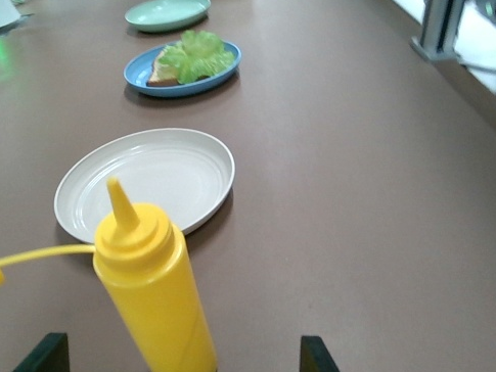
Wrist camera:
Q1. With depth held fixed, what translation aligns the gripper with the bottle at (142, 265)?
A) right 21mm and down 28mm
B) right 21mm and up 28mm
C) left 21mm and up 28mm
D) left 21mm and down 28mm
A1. C

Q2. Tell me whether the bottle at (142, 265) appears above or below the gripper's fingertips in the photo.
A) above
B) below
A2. A

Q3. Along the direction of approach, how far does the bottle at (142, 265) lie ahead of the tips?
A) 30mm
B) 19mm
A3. B

